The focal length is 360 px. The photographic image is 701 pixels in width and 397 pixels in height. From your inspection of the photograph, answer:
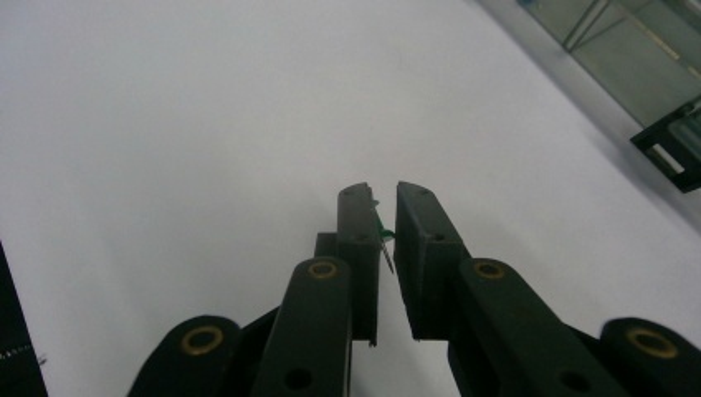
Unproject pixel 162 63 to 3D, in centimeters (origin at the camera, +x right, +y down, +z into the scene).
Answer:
(-8.7, -6.2, 16.6)

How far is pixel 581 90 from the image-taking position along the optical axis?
150mm

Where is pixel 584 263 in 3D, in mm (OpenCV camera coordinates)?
(86, 24, 131)

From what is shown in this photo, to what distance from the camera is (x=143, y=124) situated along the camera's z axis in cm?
15.7

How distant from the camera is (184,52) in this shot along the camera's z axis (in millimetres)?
167

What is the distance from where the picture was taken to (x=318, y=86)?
0.158 metres

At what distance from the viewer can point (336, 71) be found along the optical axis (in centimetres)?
16.0

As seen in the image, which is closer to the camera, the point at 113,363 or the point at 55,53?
the point at 113,363

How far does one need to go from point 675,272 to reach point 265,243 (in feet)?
0.494

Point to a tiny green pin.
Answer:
(382, 234)

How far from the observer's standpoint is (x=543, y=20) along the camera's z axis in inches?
6.12

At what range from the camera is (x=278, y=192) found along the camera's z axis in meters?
0.145

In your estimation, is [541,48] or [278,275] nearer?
[278,275]

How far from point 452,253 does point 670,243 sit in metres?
0.112

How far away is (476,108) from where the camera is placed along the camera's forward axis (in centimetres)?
15.1

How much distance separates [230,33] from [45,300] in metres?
0.136

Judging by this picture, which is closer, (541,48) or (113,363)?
(113,363)

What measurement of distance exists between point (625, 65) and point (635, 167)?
39 mm
